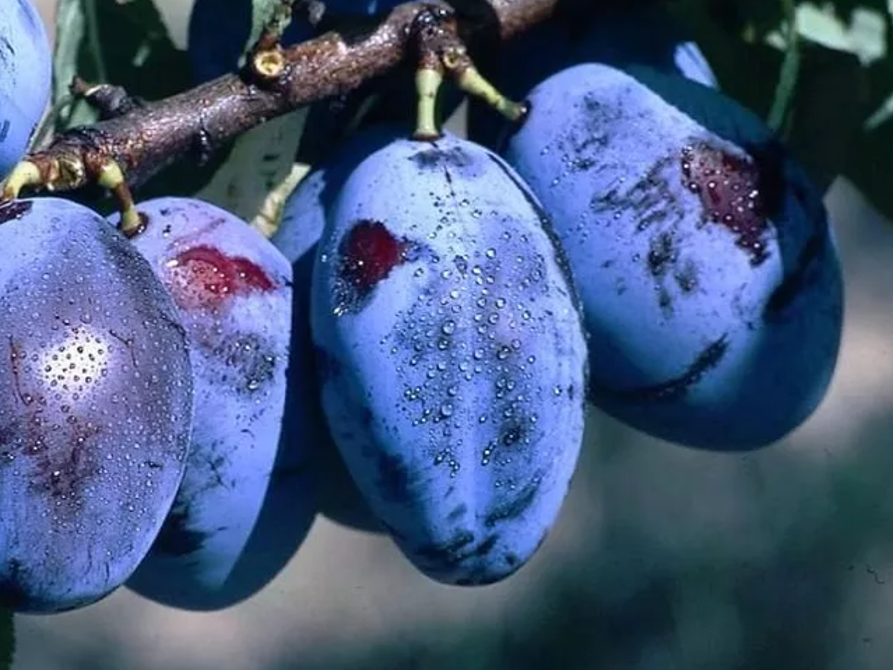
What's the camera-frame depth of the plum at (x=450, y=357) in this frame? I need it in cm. 29.2 cm.
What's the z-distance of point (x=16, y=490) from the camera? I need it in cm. 27.5 cm.
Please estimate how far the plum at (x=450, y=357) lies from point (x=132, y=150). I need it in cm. 4.5 cm.
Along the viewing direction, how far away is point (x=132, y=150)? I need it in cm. 30.2 cm.
